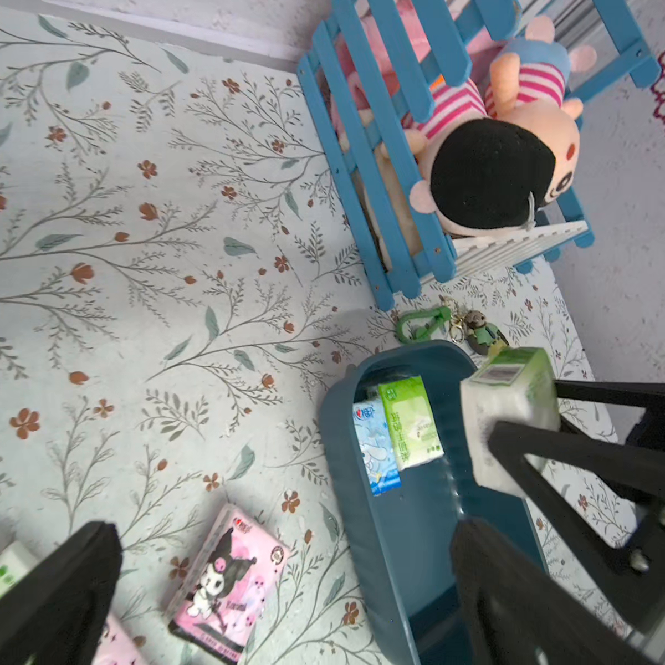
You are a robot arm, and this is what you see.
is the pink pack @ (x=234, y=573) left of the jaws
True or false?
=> true
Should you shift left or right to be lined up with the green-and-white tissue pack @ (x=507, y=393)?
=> Right.
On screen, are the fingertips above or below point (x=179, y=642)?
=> In the photo, the fingertips are above point (x=179, y=642).
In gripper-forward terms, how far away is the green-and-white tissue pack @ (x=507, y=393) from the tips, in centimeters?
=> Roughly 9.0 cm.
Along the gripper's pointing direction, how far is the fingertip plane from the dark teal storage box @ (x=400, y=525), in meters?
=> 0.167 m more.
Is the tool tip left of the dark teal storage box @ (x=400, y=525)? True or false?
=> true
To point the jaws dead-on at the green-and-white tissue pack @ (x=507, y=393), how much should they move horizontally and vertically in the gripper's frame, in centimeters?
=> Move the gripper 10.6 cm right and 2.2 cm down.
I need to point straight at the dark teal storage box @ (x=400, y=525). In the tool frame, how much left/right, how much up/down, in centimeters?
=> Aligning the claw with the dark teal storage box @ (x=400, y=525) in the gripper's frame takes 9.8 cm right and 21.8 cm down.
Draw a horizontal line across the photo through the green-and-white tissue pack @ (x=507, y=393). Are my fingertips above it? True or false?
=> False.
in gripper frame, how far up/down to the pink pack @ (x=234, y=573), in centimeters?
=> The up/down offset of the pink pack @ (x=234, y=573) from the tool axis, in the end effector's frame, is 16.0 cm down.
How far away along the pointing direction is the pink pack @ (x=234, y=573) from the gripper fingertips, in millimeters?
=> 90 mm ahead.
